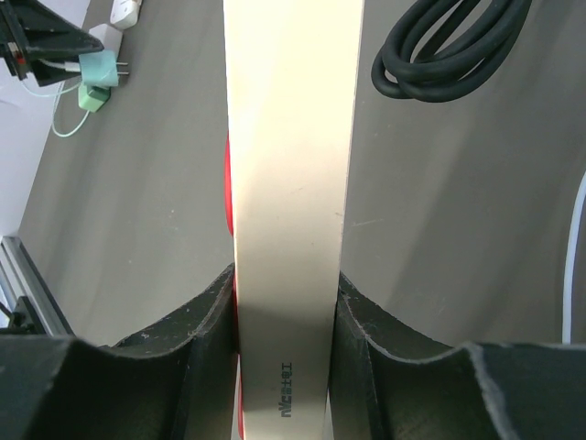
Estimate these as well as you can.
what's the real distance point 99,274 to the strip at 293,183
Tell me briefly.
Straight-line distance, point 99,274 to the strip at 293,183: 45.8 centimetres.
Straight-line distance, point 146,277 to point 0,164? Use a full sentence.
Taking depth into account, point 146,277 and point 0,164 are 51.8 centimetres apart.
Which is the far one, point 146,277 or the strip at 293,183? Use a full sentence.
Between point 146,277 and the strip at 293,183, the greater distance from the camera belongs to point 146,277.
